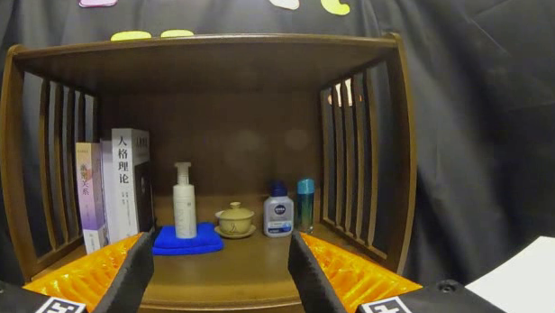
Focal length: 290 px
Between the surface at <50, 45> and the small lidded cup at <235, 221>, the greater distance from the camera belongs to the surface at <50, 45>.
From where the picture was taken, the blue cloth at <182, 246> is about 19.9 inches away.
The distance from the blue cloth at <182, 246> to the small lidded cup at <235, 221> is 5.0 inches.
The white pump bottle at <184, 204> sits 21.9 inches from the camera.
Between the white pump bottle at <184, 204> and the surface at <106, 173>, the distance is 6.6 inches.
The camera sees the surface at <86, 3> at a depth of 33.8 inches.
